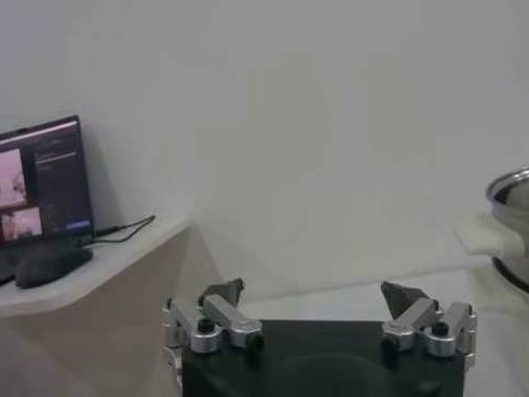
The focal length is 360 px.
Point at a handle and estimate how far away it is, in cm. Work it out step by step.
Pixel: (486, 237)
Opposite edges: (454, 229), (522, 239)
Size in pixels = sqrt((522 - 454)^2 + (239 - 229)^2) = 69 px
Real size: about 6.5 cm
Depth = focal length * real size / size in pixels = 360 * 6.5 / 69 = 33.9 cm
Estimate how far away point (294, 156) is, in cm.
68.7
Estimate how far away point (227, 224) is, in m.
0.731
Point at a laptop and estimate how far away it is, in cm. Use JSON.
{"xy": [21, 189], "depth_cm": 72.9}
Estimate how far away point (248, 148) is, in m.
0.696
